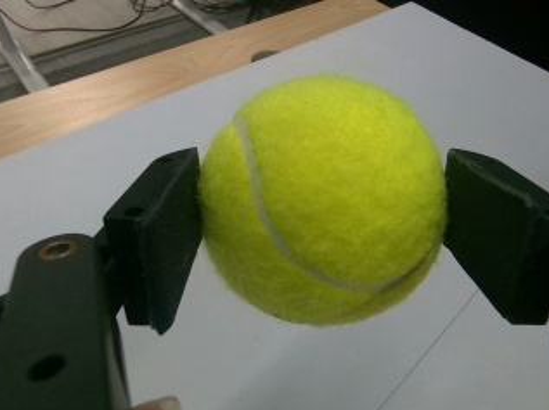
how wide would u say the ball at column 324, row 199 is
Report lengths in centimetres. Maybe 6.7 cm.
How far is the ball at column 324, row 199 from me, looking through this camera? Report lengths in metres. I'd estimate 0.088 m.
